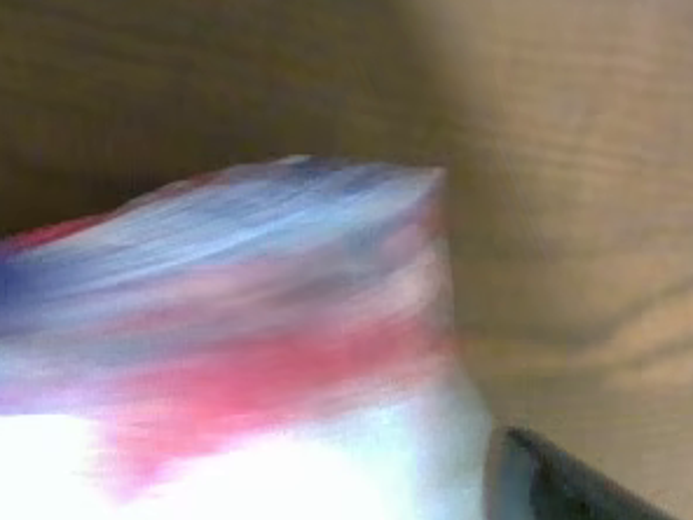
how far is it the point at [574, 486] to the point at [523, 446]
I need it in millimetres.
I'd say 11 mm.
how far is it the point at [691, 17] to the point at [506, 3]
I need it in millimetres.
I'd say 107 mm.
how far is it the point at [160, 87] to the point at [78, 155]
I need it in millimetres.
I'd say 29 mm.
